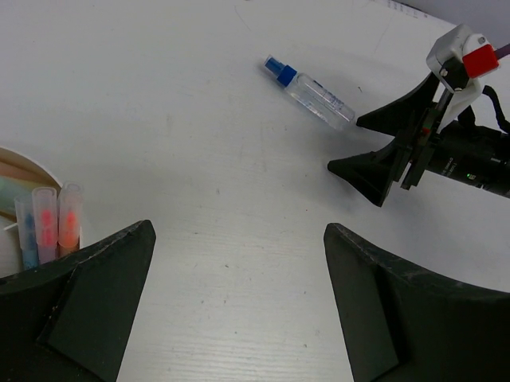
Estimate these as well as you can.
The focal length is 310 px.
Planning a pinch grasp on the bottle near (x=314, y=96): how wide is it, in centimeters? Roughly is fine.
3 cm

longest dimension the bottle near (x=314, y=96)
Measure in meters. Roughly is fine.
0.13 m

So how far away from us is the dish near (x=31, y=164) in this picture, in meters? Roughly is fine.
0.22 m

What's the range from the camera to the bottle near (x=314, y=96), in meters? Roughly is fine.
0.39 m

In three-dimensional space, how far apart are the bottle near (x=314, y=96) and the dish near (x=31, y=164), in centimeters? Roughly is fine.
31 cm

